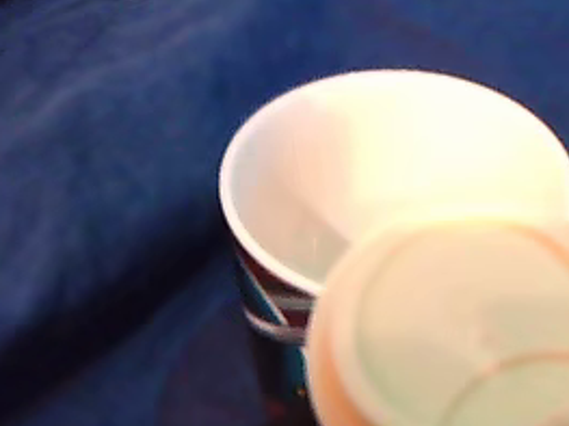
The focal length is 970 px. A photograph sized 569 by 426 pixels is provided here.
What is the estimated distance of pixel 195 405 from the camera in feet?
0.870

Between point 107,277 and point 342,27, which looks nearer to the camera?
point 107,277

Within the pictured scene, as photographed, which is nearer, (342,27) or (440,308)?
(440,308)

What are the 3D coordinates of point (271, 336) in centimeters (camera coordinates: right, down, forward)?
(-0.3, 2.7, 21.9)

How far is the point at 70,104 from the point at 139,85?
0.019 m

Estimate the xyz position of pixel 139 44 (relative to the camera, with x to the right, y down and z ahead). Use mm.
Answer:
(-44, -52, 306)

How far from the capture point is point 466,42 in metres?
0.331

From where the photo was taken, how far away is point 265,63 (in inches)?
11.93

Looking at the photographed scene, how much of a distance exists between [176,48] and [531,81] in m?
0.122

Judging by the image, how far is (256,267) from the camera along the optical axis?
0.204 meters

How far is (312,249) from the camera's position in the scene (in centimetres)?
24.5

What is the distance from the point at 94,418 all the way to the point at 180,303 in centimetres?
3.7

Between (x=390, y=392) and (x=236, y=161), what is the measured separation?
0.136 metres

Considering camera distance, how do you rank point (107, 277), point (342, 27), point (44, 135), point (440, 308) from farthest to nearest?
point (342, 27) > point (44, 135) > point (107, 277) > point (440, 308)

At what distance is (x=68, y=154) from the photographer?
0.878 feet

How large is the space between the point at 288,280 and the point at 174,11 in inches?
5.78

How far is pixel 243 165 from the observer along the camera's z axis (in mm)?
223

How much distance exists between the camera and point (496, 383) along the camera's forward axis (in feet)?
0.294

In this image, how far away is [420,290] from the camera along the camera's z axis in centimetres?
9.7

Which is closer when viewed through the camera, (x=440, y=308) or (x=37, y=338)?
(x=440, y=308)

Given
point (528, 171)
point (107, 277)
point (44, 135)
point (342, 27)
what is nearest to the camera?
point (528, 171)

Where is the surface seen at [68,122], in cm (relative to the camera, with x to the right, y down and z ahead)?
(-5.8, -2.5, 27.7)

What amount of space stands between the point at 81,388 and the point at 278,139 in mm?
85
